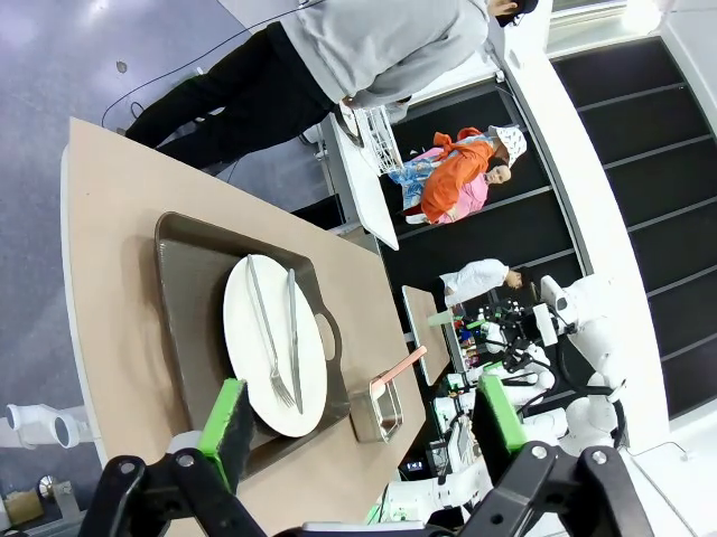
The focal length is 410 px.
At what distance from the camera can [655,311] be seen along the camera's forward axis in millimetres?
3769

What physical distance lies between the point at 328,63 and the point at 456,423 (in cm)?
209.6

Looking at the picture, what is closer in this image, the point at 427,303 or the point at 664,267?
the point at 427,303

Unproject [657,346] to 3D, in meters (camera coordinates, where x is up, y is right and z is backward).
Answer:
(-0.817, 3.434, -3.730)

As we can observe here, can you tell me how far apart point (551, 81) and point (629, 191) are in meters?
1.676

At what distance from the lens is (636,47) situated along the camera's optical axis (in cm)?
389.8

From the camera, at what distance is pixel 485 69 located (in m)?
4.584

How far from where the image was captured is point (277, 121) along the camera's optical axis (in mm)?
1151

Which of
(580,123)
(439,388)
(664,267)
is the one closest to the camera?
(439,388)

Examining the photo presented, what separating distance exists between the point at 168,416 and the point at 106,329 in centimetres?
10.1

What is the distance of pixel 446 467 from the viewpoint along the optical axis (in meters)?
2.156

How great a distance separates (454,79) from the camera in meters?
4.689

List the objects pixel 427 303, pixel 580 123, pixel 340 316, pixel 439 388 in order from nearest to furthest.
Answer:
pixel 340 316 < pixel 439 388 < pixel 427 303 < pixel 580 123

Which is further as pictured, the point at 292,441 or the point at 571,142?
the point at 571,142

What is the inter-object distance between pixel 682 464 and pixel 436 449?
298.2 centimetres

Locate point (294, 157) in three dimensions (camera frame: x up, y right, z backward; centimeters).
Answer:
(93.3, -50.2, -310.3)

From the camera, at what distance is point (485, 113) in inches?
185.14

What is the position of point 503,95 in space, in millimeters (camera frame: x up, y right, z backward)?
(2291, 1861, -4621)

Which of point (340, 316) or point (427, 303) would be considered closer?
point (340, 316)

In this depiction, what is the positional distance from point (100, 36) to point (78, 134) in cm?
165.9

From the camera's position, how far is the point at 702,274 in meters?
3.578

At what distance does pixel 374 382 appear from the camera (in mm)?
760

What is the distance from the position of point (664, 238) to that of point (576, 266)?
3.931ft
